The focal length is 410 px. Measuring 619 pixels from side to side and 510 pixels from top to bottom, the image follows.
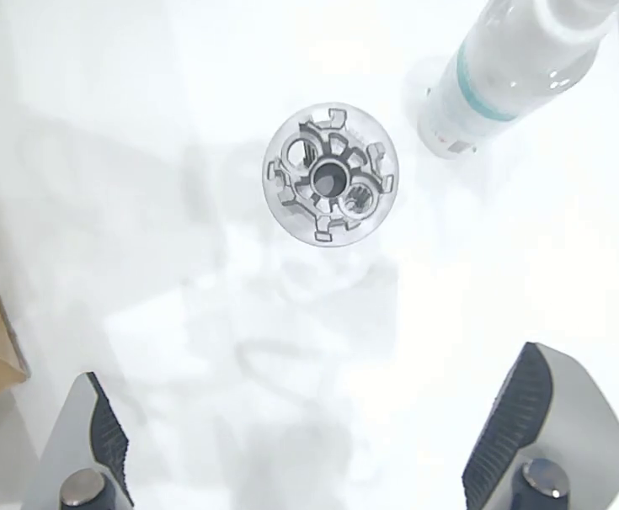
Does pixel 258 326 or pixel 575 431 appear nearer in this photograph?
pixel 575 431

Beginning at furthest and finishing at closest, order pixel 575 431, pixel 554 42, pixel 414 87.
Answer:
1. pixel 414 87
2. pixel 554 42
3. pixel 575 431

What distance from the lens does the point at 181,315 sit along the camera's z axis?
9.65 inches

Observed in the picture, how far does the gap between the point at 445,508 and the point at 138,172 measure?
0.283 m

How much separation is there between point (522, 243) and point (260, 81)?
0.173 meters

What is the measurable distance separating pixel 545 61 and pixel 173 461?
0.280 metres

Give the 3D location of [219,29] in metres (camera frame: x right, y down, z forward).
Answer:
(-0.050, -0.119, 0.238)

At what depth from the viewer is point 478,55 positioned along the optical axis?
14.8cm

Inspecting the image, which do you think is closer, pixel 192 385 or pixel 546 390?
pixel 546 390

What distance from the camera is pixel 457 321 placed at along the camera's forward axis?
0.236 meters

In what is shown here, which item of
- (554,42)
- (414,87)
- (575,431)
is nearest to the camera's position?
(575,431)

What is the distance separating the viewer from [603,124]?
0.753 feet

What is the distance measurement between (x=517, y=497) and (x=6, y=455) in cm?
32.3

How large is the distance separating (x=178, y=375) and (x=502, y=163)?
229mm

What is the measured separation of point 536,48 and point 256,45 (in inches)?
6.10

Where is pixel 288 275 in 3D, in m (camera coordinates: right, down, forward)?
(-0.015, 0.015, 0.241)

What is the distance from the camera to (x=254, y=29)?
0.237 meters

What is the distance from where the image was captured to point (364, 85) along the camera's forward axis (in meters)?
0.235

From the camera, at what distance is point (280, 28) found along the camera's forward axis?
23.7 cm

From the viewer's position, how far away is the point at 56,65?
24.4 cm

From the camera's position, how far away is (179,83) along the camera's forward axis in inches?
9.47

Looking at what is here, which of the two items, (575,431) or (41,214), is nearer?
(575,431)

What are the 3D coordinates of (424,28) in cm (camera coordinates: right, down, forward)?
(6.0, -11.9, 23.3)
